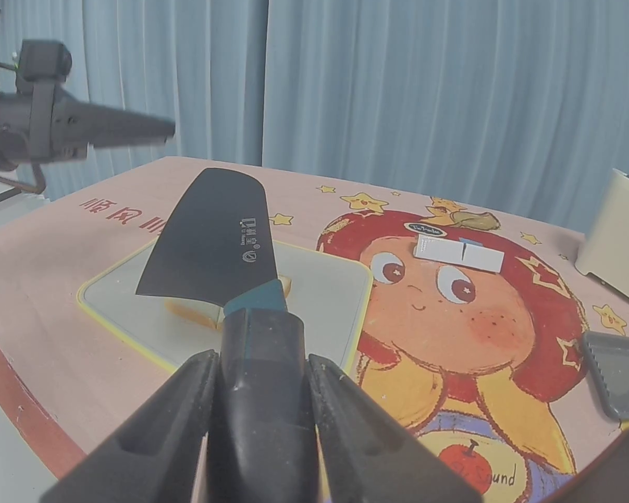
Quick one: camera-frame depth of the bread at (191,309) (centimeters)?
Approx. 21 cm
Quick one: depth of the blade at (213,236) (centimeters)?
Approx. 12 cm
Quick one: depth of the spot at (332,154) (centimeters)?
Approx. 102 cm
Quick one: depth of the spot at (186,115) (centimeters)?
Approx. 104 cm
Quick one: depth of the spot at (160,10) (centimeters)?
Approx. 80 cm
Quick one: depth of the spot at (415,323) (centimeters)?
Approx. 25 cm
